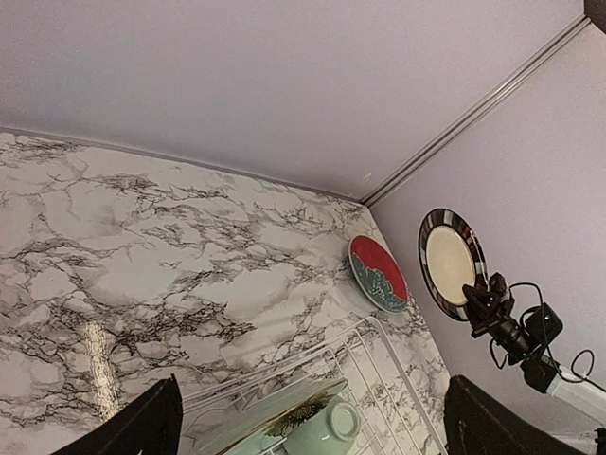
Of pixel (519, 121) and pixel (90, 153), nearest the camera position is pixel (90, 153).
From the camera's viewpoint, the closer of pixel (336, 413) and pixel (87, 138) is pixel (336, 413).
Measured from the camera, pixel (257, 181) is 0.679 m away.
